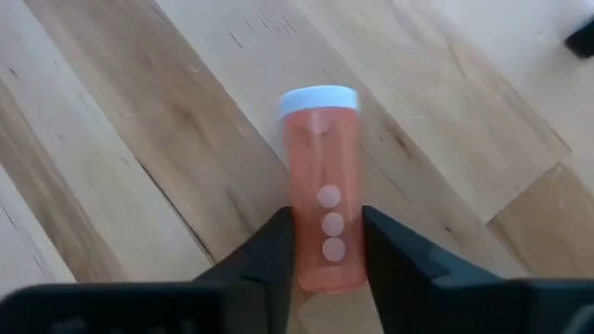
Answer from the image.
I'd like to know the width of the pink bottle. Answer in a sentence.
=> I'd say 2.3 centimeters.
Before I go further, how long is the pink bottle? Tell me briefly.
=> Estimated 6.2 centimeters.
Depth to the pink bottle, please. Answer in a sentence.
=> I'd say 9.2 centimeters.
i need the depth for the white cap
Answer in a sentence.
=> The depth is 9.2 centimeters.
